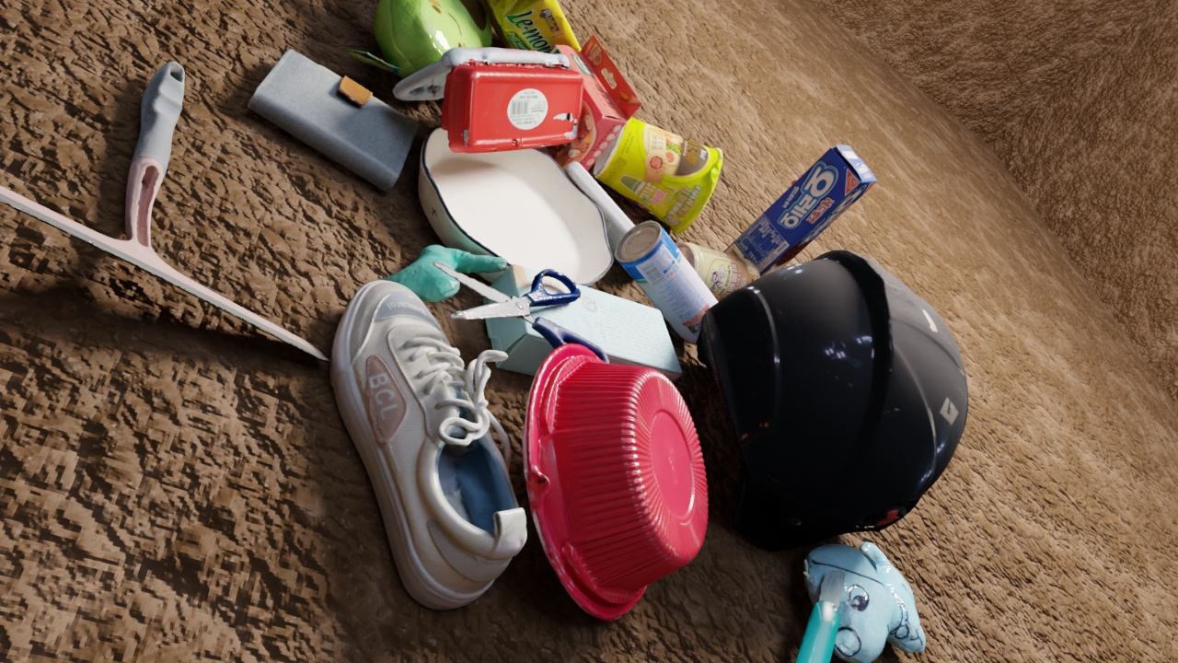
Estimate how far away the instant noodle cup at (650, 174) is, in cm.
98.7
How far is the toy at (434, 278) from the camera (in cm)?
67.2
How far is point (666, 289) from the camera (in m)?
0.817
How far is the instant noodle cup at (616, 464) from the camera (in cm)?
58.5
